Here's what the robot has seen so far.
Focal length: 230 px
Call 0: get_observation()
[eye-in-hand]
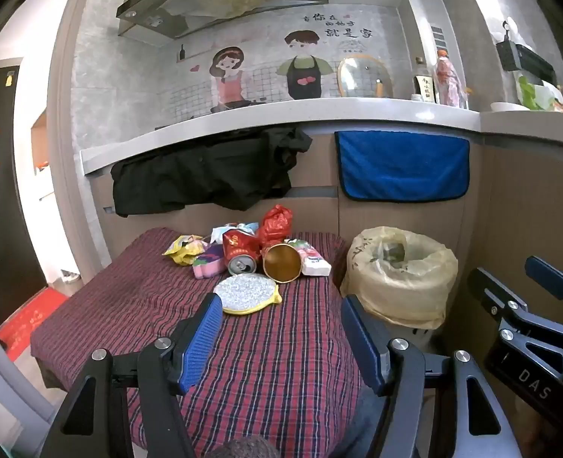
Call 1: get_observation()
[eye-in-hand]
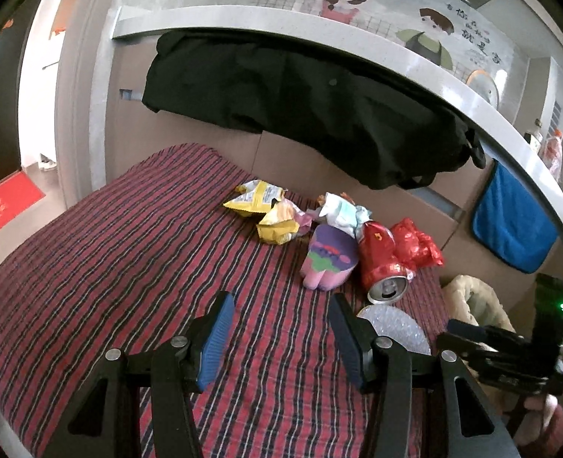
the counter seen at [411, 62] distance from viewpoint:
25.2 cm
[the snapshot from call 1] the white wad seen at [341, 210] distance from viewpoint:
32.7 cm
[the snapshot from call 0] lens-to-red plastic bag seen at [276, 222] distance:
50.9 cm
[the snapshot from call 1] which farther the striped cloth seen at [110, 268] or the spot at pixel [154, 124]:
the spot at pixel [154, 124]
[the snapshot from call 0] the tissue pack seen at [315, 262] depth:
40.7 cm
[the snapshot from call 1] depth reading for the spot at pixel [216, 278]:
22.7 cm
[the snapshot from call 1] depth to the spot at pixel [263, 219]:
28.1 cm
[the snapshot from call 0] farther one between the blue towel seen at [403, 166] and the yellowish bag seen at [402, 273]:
the blue towel
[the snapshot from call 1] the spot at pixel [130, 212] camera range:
26.1 cm
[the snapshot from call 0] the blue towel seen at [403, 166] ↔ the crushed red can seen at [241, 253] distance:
41.5 cm
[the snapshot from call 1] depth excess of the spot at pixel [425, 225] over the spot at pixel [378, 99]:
11.0 cm
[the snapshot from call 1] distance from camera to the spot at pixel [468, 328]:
18.6 cm
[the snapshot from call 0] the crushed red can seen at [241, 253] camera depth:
40.7 cm
